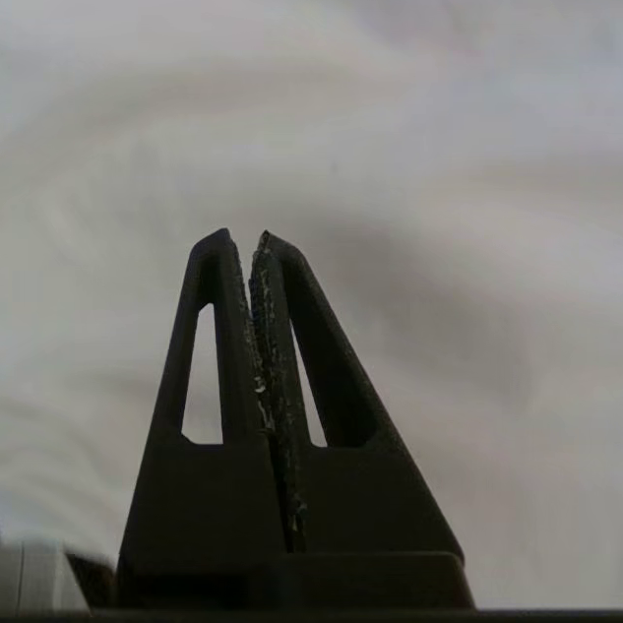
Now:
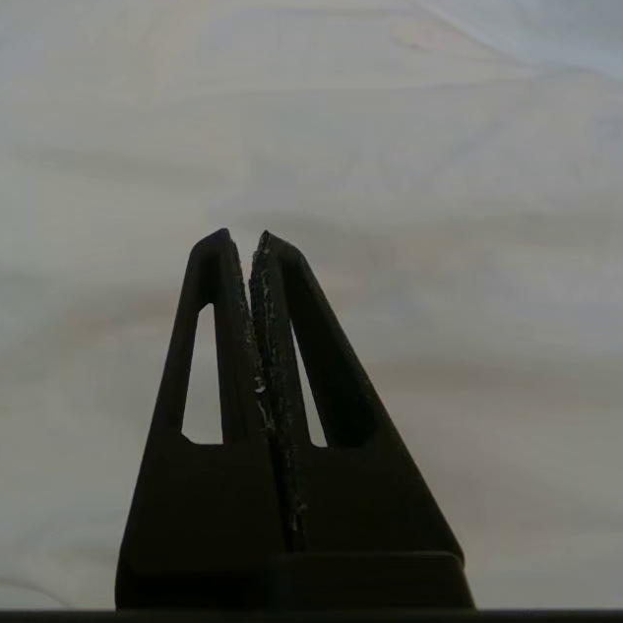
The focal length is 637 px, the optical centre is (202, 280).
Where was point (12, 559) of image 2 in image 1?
[16, 388]
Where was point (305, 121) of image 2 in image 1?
out of view
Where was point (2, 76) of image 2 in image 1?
out of view
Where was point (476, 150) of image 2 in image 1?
out of view
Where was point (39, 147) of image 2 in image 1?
out of view
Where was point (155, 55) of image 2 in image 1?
out of view
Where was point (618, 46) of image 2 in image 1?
out of view
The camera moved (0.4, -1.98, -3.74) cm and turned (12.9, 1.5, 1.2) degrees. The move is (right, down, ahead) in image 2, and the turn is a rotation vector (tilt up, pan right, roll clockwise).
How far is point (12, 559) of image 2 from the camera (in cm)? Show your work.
In image 1: (16, 388)
Lens distortion: small
Corrected for the turn = (16, 388) rotated by (-12.9, -1.5, -1.2) degrees = (-12, 550)
Parallax in x = -12 - 12 = -24 px
Pixels from centre = -12 - 202 = -214 px
Depth = (focal length · move right - pixels from centre · move ahead) / parallax = (637 · 0.4 - (-214) · (-3.74)) / (-24) = (254.8 - 800.36) / (-24) = -545.56 / (-24) = 22.7 cm
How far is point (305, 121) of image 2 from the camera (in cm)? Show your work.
In image 1: out of view, so can't triangulate
Depth by eye ≈ 28.6 cm
